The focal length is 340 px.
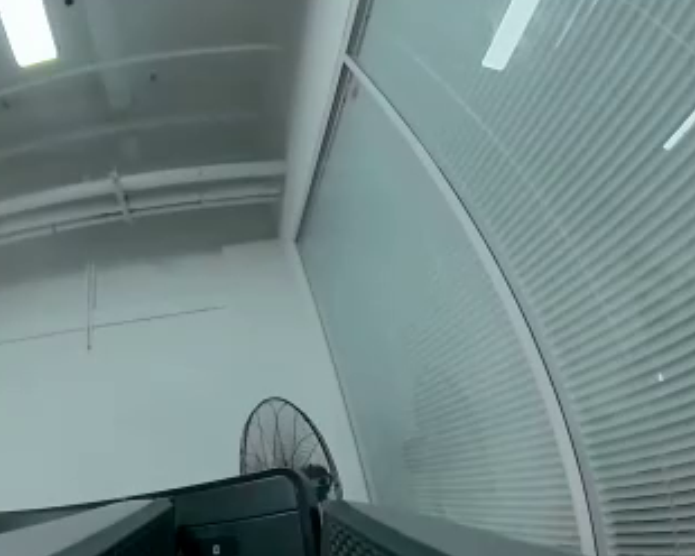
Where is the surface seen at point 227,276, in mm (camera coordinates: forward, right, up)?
(1915, -698, 18)

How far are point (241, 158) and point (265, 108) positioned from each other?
15.35 inches

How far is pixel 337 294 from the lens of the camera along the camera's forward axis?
1.55 meters

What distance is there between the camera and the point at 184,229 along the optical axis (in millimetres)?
2039

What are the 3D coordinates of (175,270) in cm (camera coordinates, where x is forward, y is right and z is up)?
(185.4, -101.0, 7.0)

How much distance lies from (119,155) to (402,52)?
184.7cm

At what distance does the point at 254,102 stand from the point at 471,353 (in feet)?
6.39

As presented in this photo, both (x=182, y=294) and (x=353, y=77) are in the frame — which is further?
(x=182, y=294)

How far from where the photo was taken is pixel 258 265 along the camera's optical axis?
2012mm

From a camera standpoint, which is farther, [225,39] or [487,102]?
[225,39]

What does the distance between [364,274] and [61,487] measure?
1.71 m

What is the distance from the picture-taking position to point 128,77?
5.031 feet

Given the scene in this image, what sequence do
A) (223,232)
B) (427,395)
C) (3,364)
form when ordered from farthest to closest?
1. (223,232)
2. (3,364)
3. (427,395)

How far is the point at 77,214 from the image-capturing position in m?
1.47

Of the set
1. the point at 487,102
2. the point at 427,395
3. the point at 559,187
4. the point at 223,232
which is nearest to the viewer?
the point at 559,187

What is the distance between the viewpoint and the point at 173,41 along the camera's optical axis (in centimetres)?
150.4

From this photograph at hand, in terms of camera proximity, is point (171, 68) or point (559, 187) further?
point (171, 68)

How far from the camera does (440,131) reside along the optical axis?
0.84m

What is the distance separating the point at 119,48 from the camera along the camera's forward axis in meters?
1.37

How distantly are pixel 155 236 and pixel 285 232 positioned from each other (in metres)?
0.85

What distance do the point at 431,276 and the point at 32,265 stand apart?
2.31 m

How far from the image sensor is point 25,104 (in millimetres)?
1289

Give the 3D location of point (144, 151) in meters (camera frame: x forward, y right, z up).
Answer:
(1.905, -1.255, 0.870)
